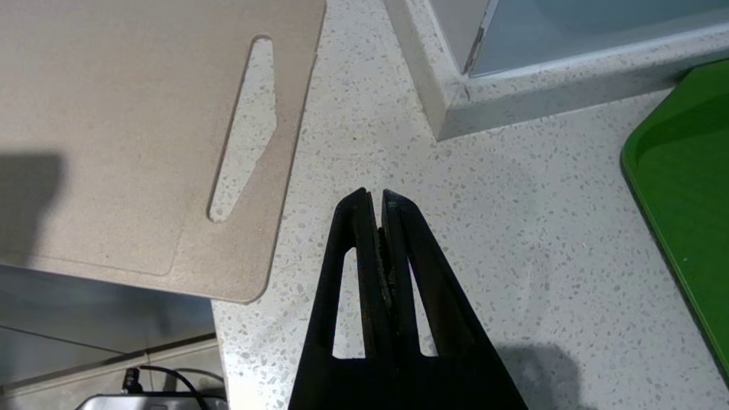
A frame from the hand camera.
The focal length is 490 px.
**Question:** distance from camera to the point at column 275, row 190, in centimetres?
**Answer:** 33.4 centimetres

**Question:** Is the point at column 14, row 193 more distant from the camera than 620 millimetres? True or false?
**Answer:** False

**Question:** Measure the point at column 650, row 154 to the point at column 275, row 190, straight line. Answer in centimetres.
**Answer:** 26.2 centimetres

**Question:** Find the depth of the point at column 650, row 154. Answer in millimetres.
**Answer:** 353 millimetres

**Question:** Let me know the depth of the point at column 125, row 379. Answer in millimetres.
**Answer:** 1019 millimetres

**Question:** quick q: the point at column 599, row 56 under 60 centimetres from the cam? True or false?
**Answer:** True

